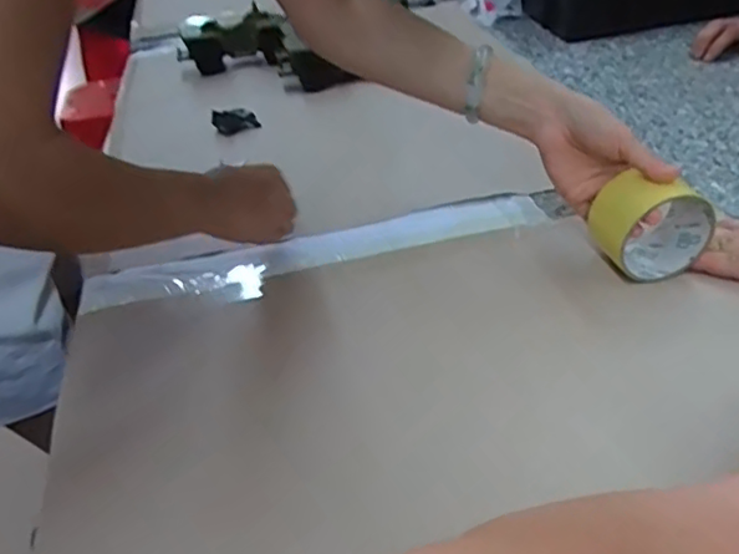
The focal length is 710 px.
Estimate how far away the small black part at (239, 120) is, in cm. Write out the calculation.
Edges: (212, 124), (259, 121)
Real span ≈ 6.5 cm
Apparent span = √((259 - 212)² + (124 - 121)²) = 47 px
Depth = focal length × real span / apparent span = 710 × 6.5 / 47 = 98.2 cm
